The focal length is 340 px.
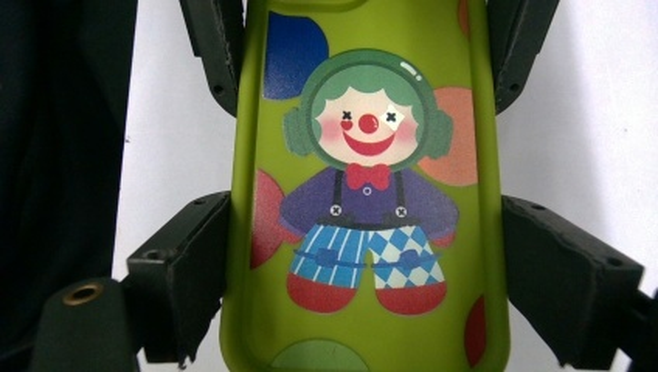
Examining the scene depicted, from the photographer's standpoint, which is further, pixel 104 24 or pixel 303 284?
pixel 104 24

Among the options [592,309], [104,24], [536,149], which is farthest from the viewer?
[104,24]

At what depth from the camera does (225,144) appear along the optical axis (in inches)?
6.79

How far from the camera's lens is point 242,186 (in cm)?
8.3

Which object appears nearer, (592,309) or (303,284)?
(592,309)

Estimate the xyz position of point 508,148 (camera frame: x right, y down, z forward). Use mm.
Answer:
(91, -19, 171)

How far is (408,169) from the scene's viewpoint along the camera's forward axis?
0.275 ft

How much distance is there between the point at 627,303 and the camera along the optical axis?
0.187ft

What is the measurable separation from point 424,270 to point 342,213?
0.077ft

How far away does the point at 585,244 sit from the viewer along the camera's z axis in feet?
0.204

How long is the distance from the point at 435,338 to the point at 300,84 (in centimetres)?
7.0

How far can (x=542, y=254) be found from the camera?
0.068 m

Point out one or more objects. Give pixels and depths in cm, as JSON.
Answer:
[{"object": "case", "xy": [365, 192], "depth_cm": 8.3}]

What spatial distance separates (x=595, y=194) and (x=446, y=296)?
139 millimetres

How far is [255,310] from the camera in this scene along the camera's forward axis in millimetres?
77

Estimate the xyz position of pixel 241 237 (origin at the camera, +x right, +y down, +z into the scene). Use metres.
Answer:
(-0.021, 0.012, 0.080)

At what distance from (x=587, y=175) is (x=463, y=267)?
13.5 centimetres

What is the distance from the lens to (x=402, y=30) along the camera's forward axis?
9.1 cm
